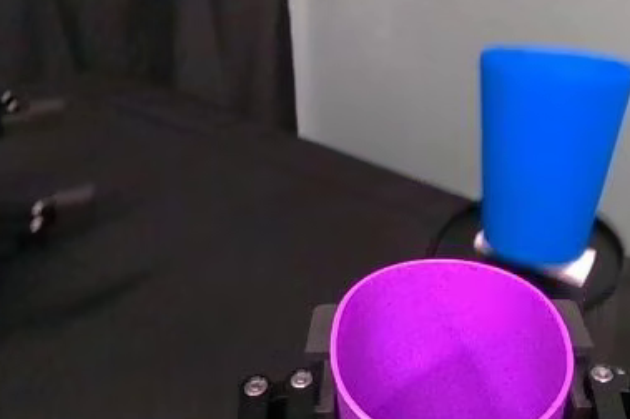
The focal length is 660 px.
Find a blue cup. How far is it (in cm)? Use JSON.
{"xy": [554, 102], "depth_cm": 24.1}
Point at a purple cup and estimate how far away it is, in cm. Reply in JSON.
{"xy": [451, 351], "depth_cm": 16.7}
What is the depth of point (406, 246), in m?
0.462
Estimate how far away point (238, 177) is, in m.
0.564
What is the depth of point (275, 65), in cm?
97.1
